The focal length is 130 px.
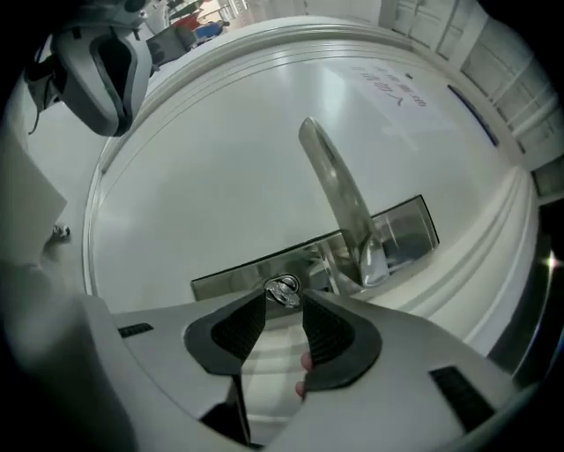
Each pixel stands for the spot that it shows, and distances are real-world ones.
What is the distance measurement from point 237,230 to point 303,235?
3.11 inches

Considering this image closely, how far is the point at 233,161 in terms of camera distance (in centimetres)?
17.7

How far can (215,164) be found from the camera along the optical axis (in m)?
0.182

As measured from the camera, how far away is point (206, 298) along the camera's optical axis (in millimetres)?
144

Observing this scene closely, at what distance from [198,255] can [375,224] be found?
0.724 ft

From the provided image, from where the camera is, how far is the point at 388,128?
14.5 centimetres

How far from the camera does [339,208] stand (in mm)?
81

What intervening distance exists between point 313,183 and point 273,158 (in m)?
0.064

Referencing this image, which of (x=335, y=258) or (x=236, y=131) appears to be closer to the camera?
(x=335, y=258)

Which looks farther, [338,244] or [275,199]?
[275,199]

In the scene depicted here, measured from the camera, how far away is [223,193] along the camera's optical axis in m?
0.170

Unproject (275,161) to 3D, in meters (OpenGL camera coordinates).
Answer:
(-0.010, 0.085, -0.165)

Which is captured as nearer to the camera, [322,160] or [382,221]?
[322,160]

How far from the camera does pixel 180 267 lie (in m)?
0.164

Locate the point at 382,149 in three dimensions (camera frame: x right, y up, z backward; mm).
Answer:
(135, 103, -143)

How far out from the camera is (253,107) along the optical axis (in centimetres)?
19.2

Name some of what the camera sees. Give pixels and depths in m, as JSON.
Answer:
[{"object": "steel plate", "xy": [233, 274], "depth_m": 0.144}, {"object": "white door", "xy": [220, 149], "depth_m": 0.186}, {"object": "small silver key", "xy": [282, 290], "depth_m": 0.124}, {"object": "lever handle", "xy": [339, 199], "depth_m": 0.079}]

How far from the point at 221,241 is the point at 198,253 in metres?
0.042
